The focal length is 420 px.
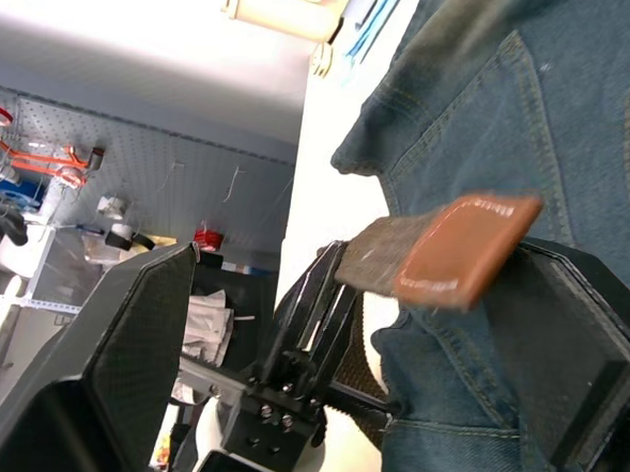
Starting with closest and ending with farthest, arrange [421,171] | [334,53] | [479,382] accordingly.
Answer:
[479,382] → [421,171] → [334,53]

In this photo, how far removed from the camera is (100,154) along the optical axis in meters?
1.236

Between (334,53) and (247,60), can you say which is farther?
(247,60)

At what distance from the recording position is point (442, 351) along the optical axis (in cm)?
20.0

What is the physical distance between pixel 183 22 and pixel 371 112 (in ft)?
2.352

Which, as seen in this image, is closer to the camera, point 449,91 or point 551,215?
point 551,215

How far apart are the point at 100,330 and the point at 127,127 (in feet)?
3.905

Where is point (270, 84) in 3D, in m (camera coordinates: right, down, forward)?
(-0.102, -0.345, 0.960)

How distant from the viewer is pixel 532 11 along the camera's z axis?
0.218m

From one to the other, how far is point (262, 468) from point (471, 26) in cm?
25.4

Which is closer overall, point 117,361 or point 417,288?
point 117,361

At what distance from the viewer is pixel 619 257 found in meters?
0.152

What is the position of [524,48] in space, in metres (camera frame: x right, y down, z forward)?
(0.113, -0.101, 0.222)

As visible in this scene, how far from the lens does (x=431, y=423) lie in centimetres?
19.3

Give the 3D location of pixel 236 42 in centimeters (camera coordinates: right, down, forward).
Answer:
(-16.0, -39.7, 86.0)

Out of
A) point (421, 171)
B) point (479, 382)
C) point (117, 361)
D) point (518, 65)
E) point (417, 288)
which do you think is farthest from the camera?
point (421, 171)

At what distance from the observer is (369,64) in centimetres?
51.7

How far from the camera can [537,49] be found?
212 mm

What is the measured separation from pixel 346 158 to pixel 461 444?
20.5 cm

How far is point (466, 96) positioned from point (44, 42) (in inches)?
39.26

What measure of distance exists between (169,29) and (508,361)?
948 mm

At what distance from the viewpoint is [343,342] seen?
18.7 cm

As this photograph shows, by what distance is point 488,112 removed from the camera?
245mm
